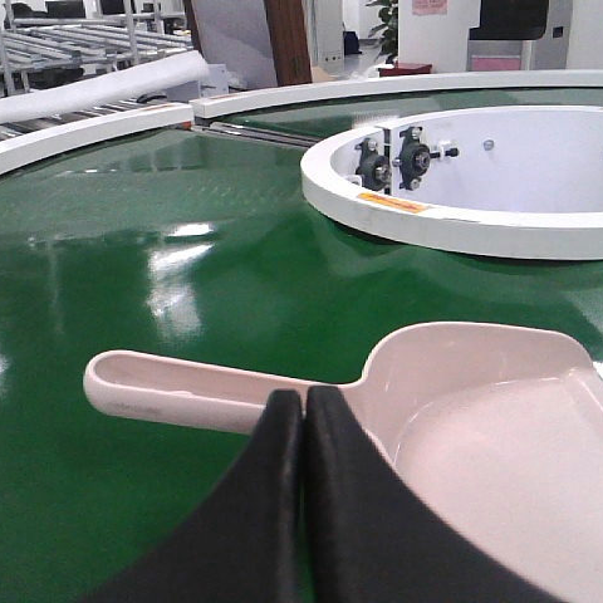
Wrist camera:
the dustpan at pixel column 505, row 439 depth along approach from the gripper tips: 18.6 cm
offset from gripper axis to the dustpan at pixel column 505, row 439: right 11.7 cm, down 14.2 cm
